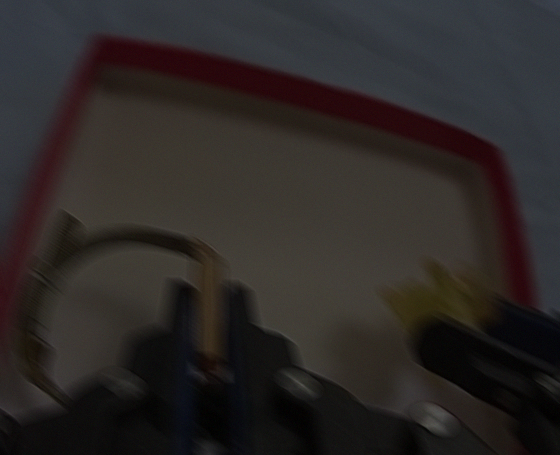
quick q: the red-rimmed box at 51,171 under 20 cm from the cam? yes
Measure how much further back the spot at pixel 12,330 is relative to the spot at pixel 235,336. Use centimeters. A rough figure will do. 3 cm
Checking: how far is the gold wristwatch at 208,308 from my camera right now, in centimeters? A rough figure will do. 11 cm
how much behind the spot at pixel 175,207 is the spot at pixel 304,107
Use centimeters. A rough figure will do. 3 cm
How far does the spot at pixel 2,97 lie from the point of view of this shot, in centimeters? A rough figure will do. 16 cm
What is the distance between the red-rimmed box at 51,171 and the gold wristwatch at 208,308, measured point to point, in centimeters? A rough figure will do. 8 cm
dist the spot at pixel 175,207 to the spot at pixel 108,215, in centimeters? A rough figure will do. 3 cm
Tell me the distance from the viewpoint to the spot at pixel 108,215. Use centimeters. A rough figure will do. 16 cm
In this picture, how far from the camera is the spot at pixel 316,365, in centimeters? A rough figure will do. 17 cm
